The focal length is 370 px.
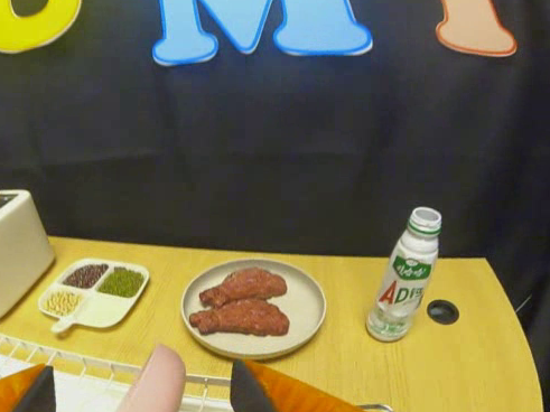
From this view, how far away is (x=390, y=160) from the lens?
1.957 feet

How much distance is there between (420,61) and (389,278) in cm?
39.2

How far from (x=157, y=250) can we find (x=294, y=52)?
467 millimetres

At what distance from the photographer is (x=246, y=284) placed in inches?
20.83

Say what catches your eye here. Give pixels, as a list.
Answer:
- pale wooden worktop (463,366)

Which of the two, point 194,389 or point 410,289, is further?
point 410,289

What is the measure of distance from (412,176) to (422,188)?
1.26 inches

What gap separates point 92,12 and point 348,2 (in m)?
0.43

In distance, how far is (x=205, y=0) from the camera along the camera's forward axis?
504 millimetres

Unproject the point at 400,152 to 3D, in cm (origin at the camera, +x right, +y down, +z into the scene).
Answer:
(21.7, -10.0, 59.0)

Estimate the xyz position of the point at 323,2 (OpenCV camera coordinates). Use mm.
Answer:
(108, -363, 502)

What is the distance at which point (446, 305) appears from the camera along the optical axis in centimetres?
49.8

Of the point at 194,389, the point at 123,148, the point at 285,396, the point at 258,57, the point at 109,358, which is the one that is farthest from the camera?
the point at 123,148

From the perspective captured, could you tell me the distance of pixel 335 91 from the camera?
56.0 centimetres

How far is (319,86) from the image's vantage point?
55.9cm

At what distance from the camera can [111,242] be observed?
0.69 m

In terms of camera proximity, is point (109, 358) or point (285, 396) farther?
point (109, 358)

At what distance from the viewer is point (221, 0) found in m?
0.51
